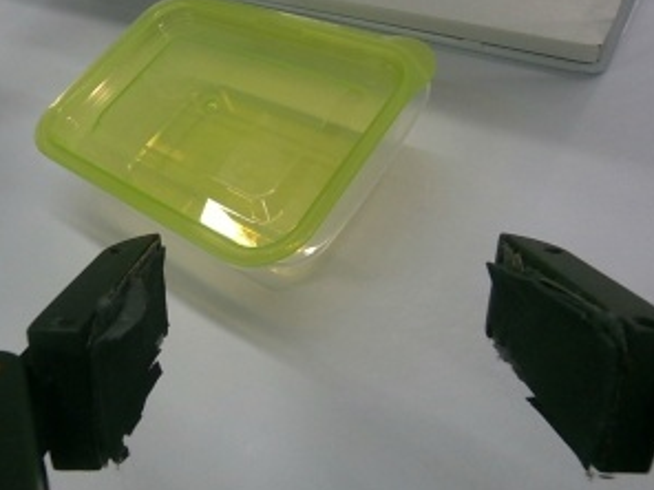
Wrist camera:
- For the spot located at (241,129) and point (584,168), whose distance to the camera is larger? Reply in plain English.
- The spot located at (241,129), I'd say.
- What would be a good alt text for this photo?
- A clear container with a green lid sits on a white surface beyond a robot gripper's two black fingers.
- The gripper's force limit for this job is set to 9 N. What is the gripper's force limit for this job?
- 9 N
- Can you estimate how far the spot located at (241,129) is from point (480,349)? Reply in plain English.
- approx 6.0in
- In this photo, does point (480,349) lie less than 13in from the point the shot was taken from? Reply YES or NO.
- YES
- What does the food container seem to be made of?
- It seems to be made of plastic.
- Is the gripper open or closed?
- It is open.
